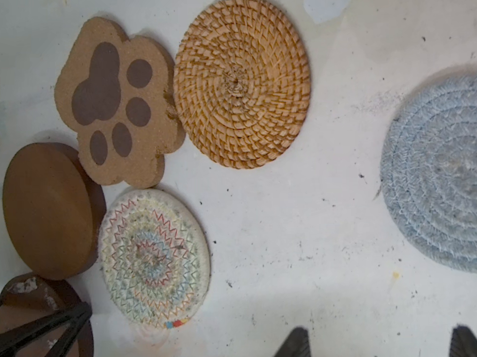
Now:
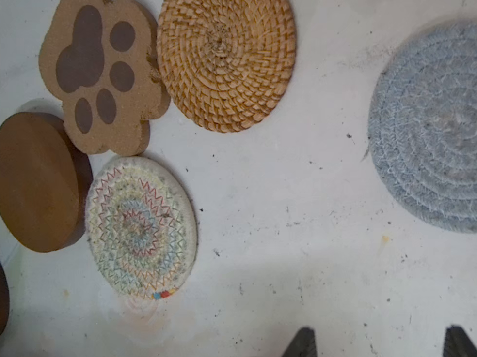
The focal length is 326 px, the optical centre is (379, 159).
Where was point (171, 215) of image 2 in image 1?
[185, 247]
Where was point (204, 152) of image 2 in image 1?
[219, 186]
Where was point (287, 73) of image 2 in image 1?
[302, 115]
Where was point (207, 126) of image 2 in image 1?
[222, 162]
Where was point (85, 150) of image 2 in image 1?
[99, 181]
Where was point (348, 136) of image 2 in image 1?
[361, 176]
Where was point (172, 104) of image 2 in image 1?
[188, 139]
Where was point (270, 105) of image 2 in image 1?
[284, 145]
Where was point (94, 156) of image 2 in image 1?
[108, 187]
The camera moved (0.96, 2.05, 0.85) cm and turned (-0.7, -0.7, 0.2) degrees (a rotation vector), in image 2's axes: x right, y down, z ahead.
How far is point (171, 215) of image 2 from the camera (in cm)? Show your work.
Match in image 1: (185, 247)
Lens distortion: small, but non-square pixels can throw off triangulation
Depth: about 23.4 cm
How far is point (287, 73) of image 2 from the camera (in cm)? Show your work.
Match in image 1: (302, 115)
Lens distortion: small, but non-square pixels can throw off triangulation
Depth: about 20.0 cm
